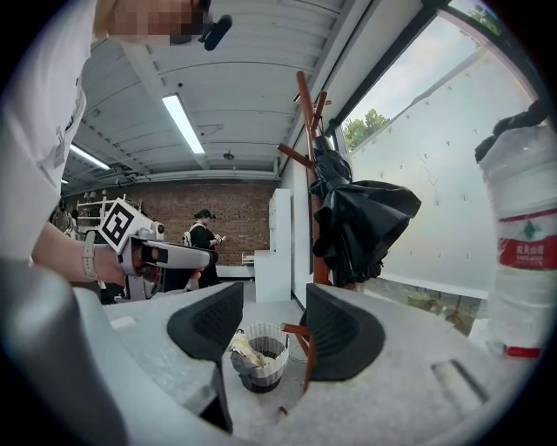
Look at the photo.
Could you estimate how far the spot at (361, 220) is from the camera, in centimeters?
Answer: around 14.3 centimeters
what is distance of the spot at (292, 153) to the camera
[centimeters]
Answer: around 28.0 centimeters
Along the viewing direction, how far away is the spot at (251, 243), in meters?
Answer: around 3.144 meters
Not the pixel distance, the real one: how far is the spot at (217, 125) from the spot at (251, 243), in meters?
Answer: around 2.558 meters
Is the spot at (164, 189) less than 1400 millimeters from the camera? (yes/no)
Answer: no
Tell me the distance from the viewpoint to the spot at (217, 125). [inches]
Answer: around 69.5 inches
